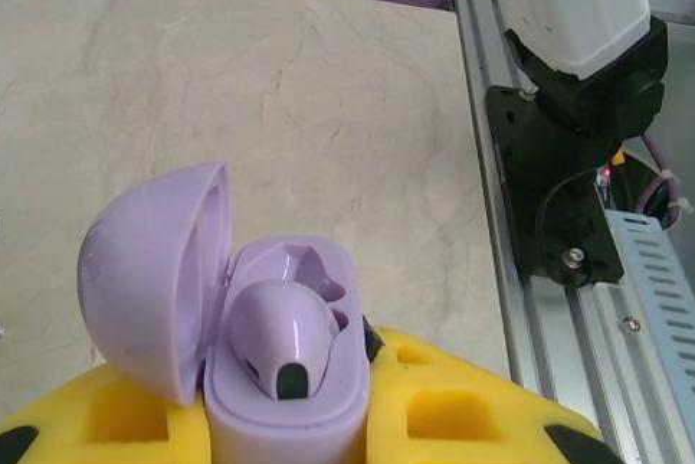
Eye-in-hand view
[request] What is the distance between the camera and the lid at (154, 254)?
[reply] It's about 64 millimetres away.
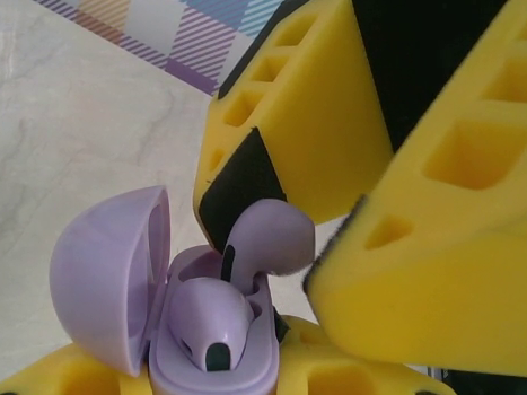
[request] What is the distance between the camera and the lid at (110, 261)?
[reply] It's about 65 millimetres away.
